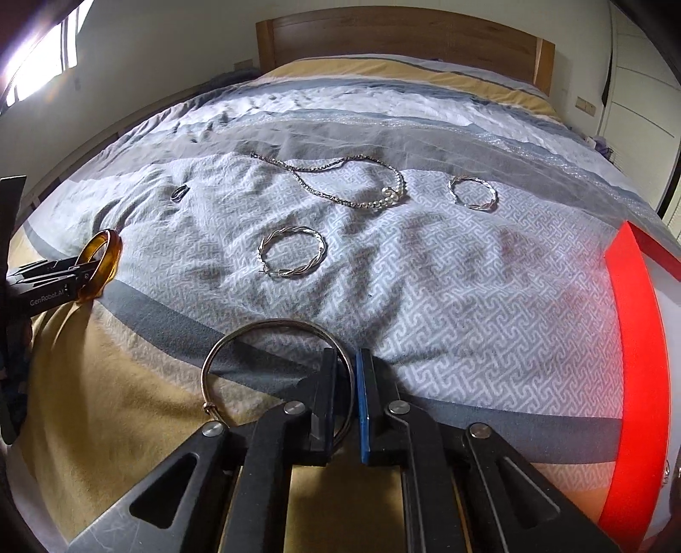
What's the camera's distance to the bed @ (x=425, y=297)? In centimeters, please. 11.7 cm.
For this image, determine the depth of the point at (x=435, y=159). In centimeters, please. 22.1 cm.
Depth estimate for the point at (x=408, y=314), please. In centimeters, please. 11.2 cm.
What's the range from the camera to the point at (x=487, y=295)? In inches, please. 4.5 in.
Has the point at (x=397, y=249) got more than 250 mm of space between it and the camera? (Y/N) N.
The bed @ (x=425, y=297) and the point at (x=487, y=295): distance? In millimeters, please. 32 mm.
